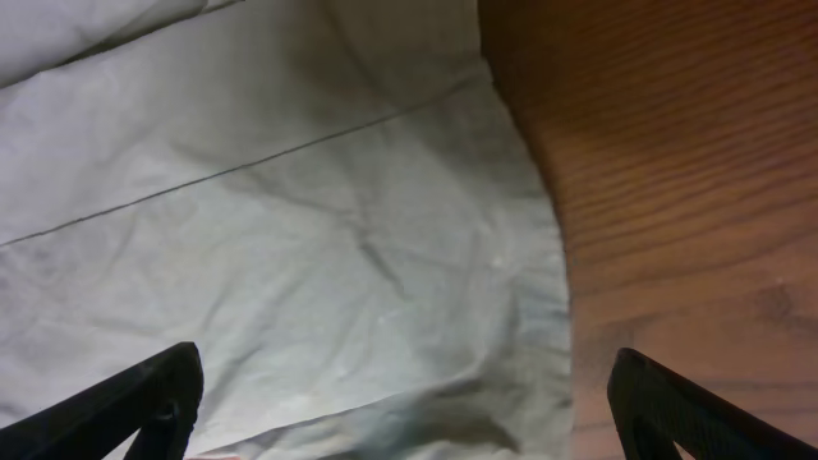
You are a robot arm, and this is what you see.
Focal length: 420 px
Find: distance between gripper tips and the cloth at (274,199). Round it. 0.12 meters
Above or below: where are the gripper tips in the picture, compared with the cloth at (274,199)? below
